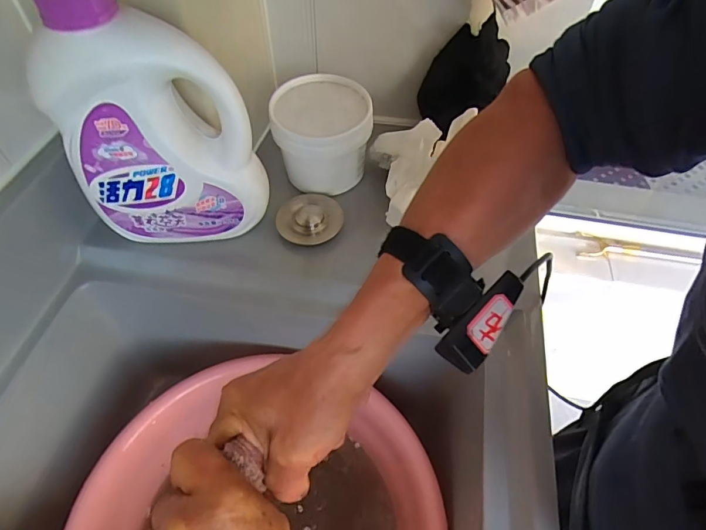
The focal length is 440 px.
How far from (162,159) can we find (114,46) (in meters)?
0.109

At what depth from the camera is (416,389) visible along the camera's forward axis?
0.564m

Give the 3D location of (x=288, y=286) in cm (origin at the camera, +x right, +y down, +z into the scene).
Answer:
(-7.6, 2.5, 51.9)

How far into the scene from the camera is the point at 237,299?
1.707ft

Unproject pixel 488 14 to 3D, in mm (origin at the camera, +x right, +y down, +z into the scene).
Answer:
(158, -291, 512)

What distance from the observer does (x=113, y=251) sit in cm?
54.9

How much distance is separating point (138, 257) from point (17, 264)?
0.456ft

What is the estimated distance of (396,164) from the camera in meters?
0.517

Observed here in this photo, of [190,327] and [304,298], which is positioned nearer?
[304,298]

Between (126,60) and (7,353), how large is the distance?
1.309ft

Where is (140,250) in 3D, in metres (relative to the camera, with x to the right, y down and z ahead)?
(-0.264, -0.019, 0.548)

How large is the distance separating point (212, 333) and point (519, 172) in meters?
0.443

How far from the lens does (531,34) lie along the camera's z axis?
1.749 ft

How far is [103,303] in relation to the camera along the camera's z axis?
1.812 ft

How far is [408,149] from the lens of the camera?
20.23 inches

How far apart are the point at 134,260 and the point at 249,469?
0.381 meters

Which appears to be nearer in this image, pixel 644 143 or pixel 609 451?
pixel 644 143

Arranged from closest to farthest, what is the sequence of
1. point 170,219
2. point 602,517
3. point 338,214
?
1. point 602,517
2. point 170,219
3. point 338,214

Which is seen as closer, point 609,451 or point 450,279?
point 450,279

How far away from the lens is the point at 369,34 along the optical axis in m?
0.629

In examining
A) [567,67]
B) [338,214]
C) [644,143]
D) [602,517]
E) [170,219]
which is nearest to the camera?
[644,143]

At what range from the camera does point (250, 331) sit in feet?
1.819

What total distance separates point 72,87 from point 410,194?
348mm
